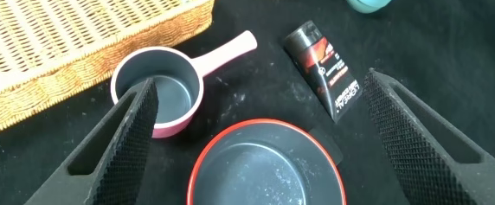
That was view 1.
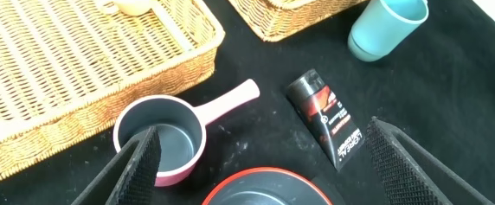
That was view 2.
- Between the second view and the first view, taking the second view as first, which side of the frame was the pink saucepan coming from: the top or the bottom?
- The bottom
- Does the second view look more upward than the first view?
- Yes
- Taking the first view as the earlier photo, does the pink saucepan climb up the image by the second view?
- No
